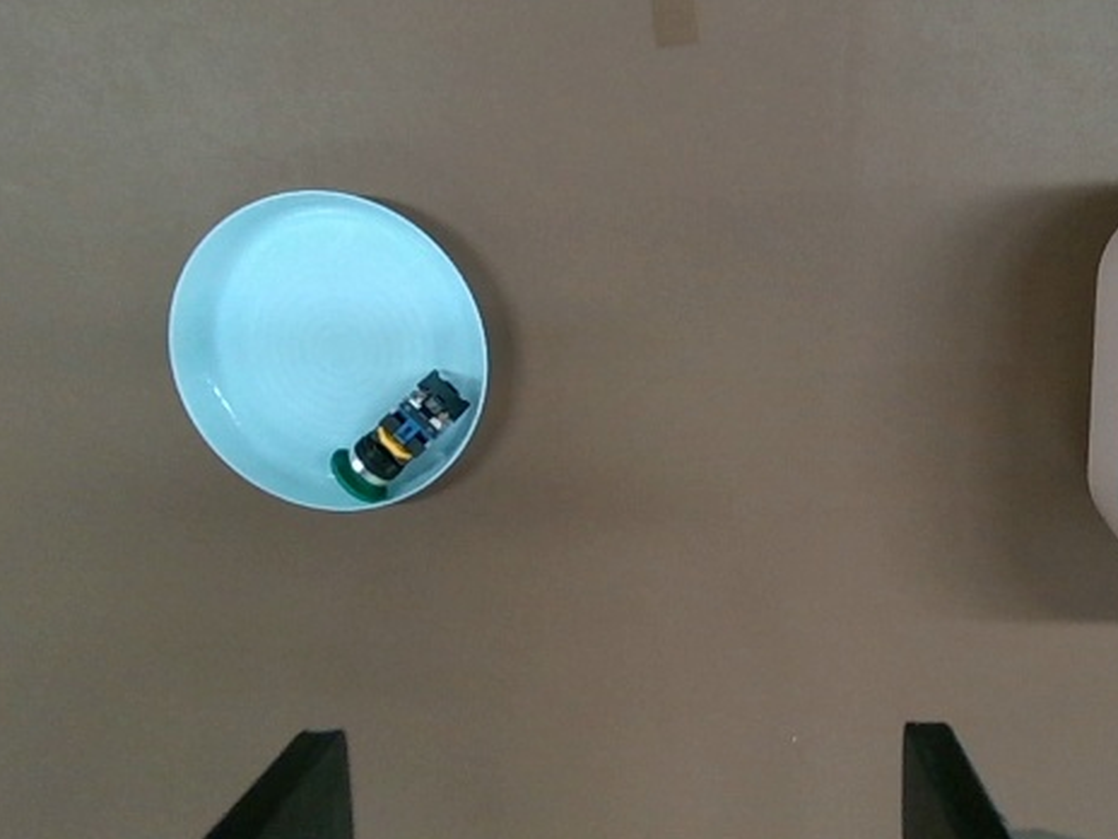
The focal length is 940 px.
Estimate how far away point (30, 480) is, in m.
0.58
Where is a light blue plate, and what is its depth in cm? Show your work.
Location: (316, 304)
Edge pixels: (255, 203), (402, 498)
Size in pixels = √((402 − 255)² + (498 − 203)²) = 330 px
Physical size ≈ 18.6 cm
Depth = focal length × physical size ÷ size in pixels = 940 × 18.6 ÷ 330 = 53.0 cm
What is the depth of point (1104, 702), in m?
0.57
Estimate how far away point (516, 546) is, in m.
0.57
